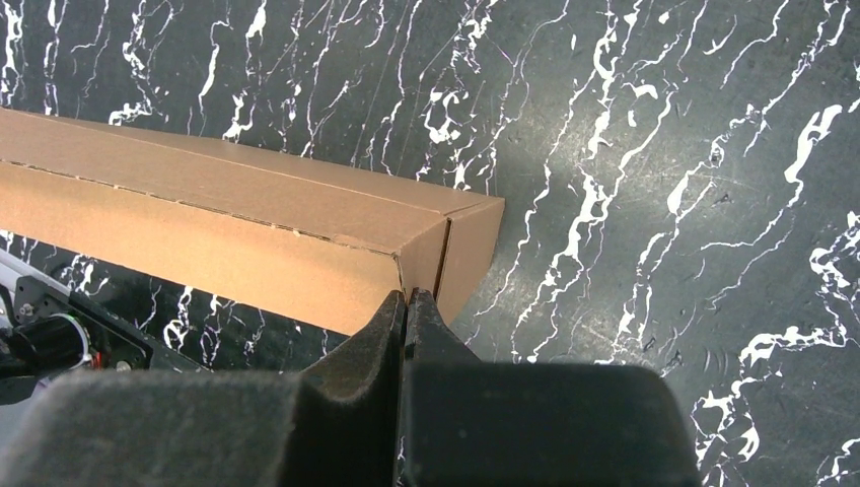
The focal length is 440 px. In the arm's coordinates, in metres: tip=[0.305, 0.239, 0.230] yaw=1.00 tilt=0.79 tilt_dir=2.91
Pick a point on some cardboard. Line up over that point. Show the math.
Cardboard: pixel (294, 233)
Where the gripper would land: (499, 235)
Offset right in the image ≈ -0.052 m
Offset up in the image ≈ 0.019 m
Image right, in the arm's axes = (cos(yaw), sin(yaw)) = (cos(1.00), sin(1.00)) = (0.540, 0.841)
Image up, in the arm's axes = (-sin(yaw), cos(yaw)) = (-0.841, 0.540)
Move = offset right · image right + offset up · image up = -0.052 · (0.540, 0.841) + 0.019 · (-0.841, 0.540) = (-0.044, -0.033) m
New position = tip + move = (0.305, 0.239) + (-0.044, -0.033) = (0.261, 0.206) m
Distance to move = √((-0.044)² + (-0.033)²) = 0.055 m
Lined up already (within 0.02 m)? 0.055 ≥ 0.02, so no
